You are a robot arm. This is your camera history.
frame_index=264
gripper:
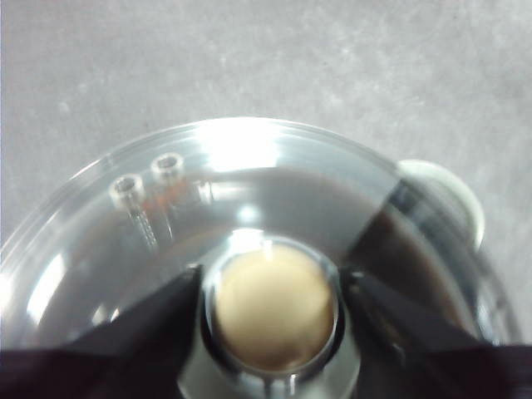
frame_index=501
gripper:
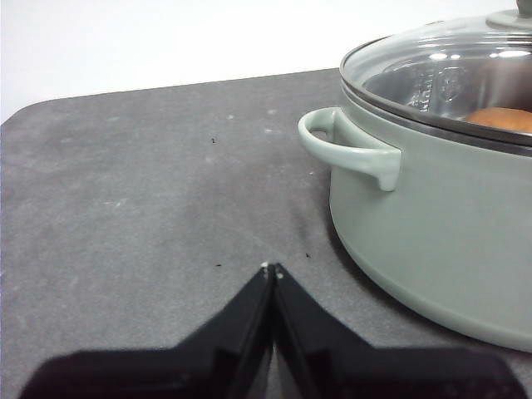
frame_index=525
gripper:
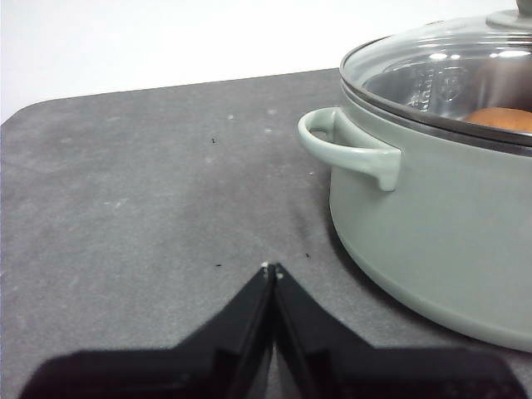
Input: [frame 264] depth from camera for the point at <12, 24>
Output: 460 mm
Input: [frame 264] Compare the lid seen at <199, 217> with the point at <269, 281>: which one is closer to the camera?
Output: The point at <269, 281>
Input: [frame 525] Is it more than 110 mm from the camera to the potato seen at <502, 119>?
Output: Yes
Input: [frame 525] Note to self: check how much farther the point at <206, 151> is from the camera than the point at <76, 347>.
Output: 232 mm
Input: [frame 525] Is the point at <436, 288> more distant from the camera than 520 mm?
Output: No
